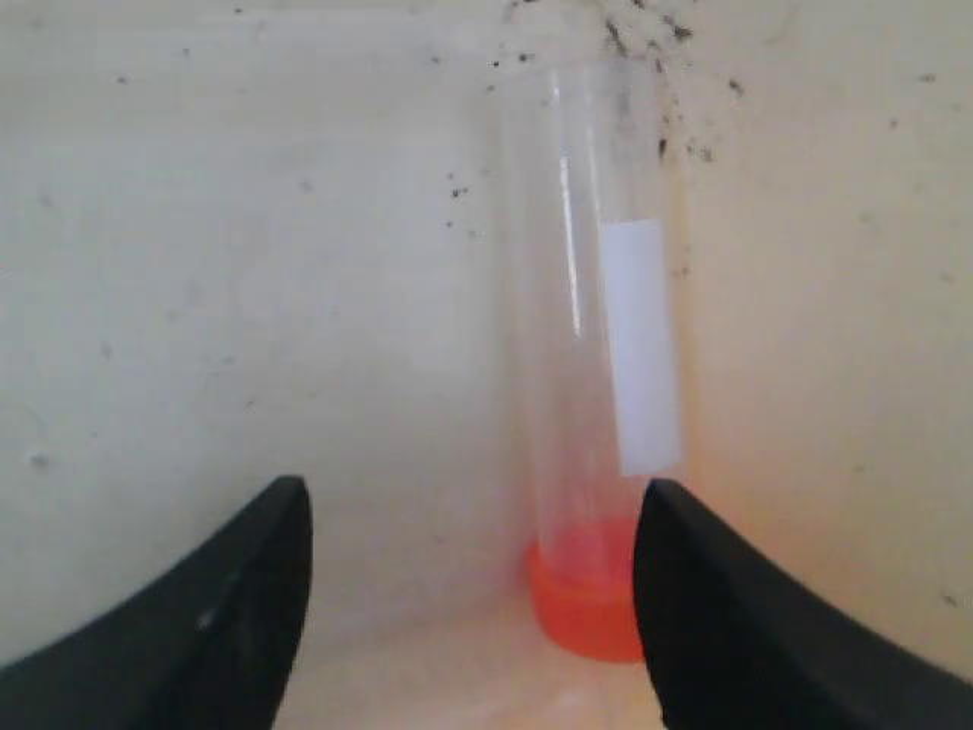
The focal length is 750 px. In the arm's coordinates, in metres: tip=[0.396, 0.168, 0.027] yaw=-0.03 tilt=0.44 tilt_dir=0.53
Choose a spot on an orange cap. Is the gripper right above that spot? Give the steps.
Orange cap: pixel (587, 599)
Spot straight below the gripper: (426, 480)
Offset right in the picture ≈ 0.027 m
Offset up in the picture ≈ -0.021 m
Picture right, in the arm's axes = (cos(yaw), sin(yaw)) = (cos(-0.03), sin(-0.03)) = (1.000, -0.030)
Picture up, in the arm's axes = (-sin(yaw), cos(yaw)) = (0.030, 1.000)
Move = offset right * picture right + offset up * picture up = 0.027 * (1.000, -0.030) + (-0.021) * (0.030, 1.000) = (0.026, -0.022) m
New position = tip + move = (0.396, 0.168) + (0.026, -0.022) = (0.422, 0.146) m
Distance to move = sqrt(0.026^2 + (-0.022)^2) = 0.034 m
Lined up (within 0.02 m)? 0.034 >= 0.02, so no
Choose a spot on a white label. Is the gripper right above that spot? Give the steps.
White label: pixel (642, 342)
Spot straight below the gripper: (426, 480)
Offset right in the picture ≈ 0.039 m
Offset up in the picture ≈ 0.027 m
Picture right, in the arm's axes = (cos(yaw), sin(yaw)) = (cos(-0.03), sin(-0.03)) = (1.000, -0.030)
Picture up, in the arm's axes = (-sin(yaw), cos(yaw)) = (0.030, 1.000)
Move = offset right * picture right + offset up * picture up = 0.039 * (1.000, -0.030) + 0.027 * (0.030, 1.000) = (0.040, 0.026) m
New position = tip + move = (0.396, 0.168) + (0.040, 0.026) = (0.436, 0.194) m
Distance to move = sqrt(0.040^2 + 0.026^2) = 0.048 m
Lined up (within 0.02 m)? 0.048 >= 0.02, so no
